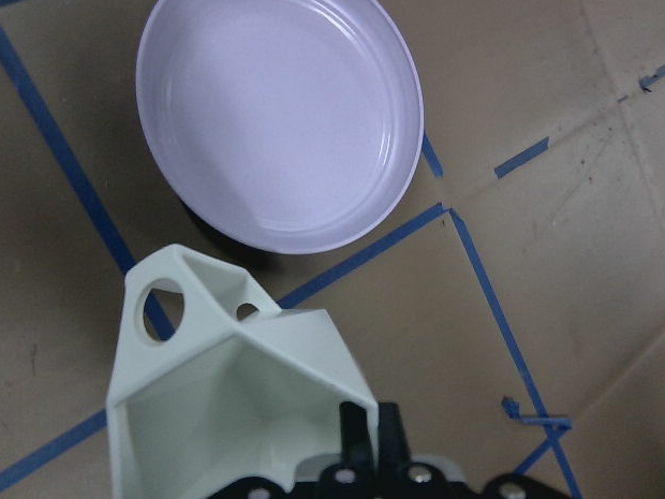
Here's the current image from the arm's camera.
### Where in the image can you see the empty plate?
<279, 115>

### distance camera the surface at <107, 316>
30.1 cm.

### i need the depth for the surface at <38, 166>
28.6 cm.

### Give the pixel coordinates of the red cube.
I can't tell, because I don't see any red cube.

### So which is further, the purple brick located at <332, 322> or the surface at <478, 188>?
I can't answer that: there isn't a purple brick in the photo.

